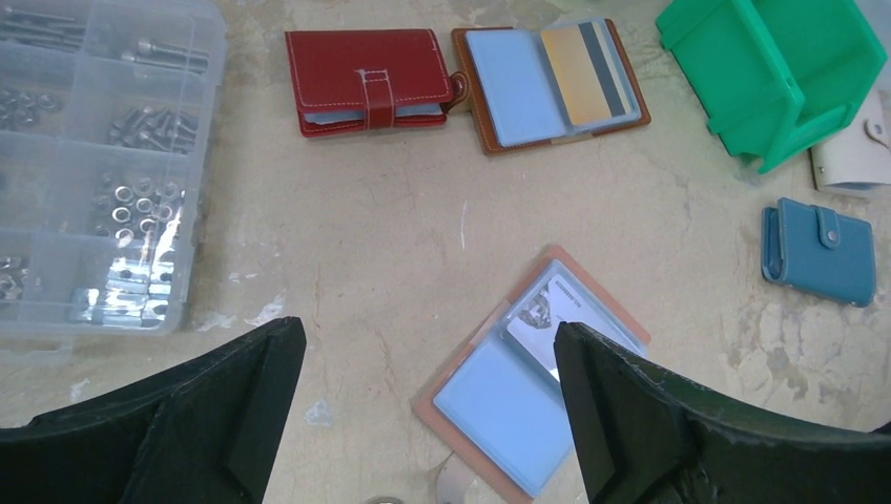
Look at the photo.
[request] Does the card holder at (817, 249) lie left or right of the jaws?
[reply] right
